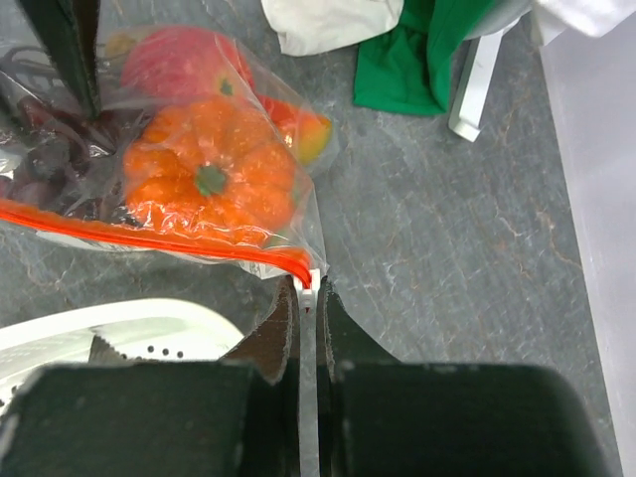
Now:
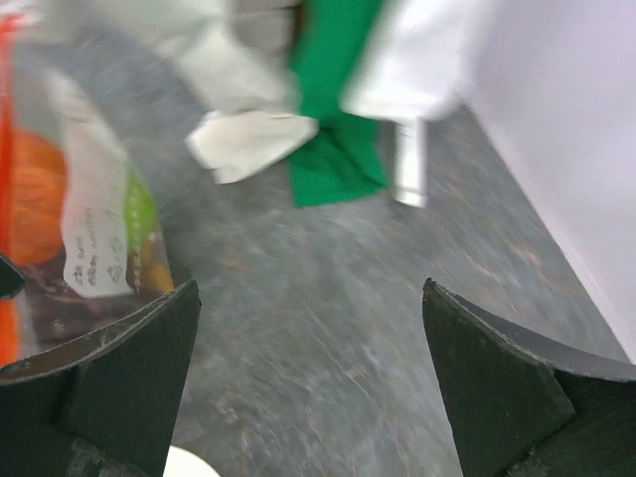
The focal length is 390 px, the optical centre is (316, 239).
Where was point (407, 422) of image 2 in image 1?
[405, 341]
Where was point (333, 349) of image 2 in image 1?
[356, 258]
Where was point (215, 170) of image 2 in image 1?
[279, 35]
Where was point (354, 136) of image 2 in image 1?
[444, 45]
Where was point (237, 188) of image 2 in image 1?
[297, 64]
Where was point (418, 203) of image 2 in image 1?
[472, 138]
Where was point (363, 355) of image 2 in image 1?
[382, 271]
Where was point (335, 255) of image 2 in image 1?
[379, 167]
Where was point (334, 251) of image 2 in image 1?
[379, 163]
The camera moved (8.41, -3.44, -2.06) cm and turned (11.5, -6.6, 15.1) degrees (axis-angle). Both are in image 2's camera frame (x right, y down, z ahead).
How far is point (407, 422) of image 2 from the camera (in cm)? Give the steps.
In image 1: (405, 341)
Lens distortion: small
With the camera's turn undone = (405, 341) rotated by (-11.5, 6.6, -15.1) degrees = (499, 398)
Disparity in x = 499 - 407 = 92 px
Pixels from centre = 499 - 316 = 183 px
Depth = (focal length · move right - pixels from centre · move ahead) / disparity = (390 · 8.41 - 183 · (-2.06)) / 92 = (3279.9 - (-376.98)) / 92 = 3656.88 / 92 = 39.7 cm
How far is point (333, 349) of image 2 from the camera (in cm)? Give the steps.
In image 1: (356, 258)
Lens distortion: small
With the camera's turn undone = (356, 258) rotated by (-11.5, 6.6, -15.1) degrees = (418, 321)
Disparity in x = 418 - 333 = 85 px
Pixels from centre = 418 - 316 = 102 px
Depth = (focal length · move right - pixels from centre · move ahead) / disparity = (390 · 8.41 - 102 · (-2.06)) / 85 = (3279.9 - (-210.12)) / 85 = 3490.02 / 85 = 41.1 cm
